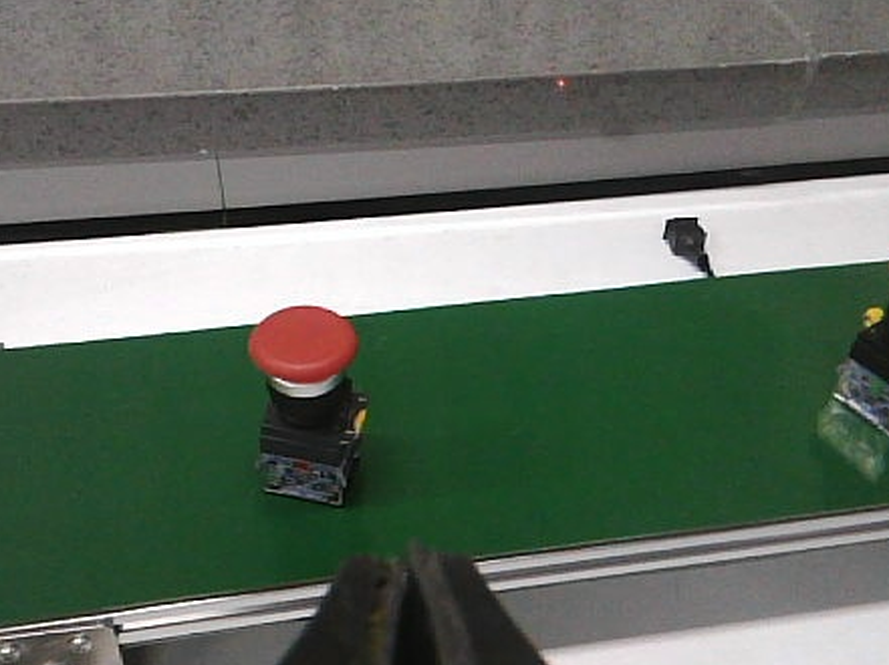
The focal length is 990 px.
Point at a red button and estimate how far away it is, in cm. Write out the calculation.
Pixel: (303, 343)
Edge pixels: (248, 344), (357, 344)
Size in pixels = 357 − 248 = 109 px
True size ≈ 3.8 cm
Distance = focal length × true size / size in pixels = 990 × 3.8 / 109 = 34.5 cm
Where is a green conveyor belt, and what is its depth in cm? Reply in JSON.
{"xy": [61, 480], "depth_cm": 39.6}
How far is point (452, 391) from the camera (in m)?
0.435
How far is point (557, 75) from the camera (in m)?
0.590
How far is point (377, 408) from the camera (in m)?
0.428
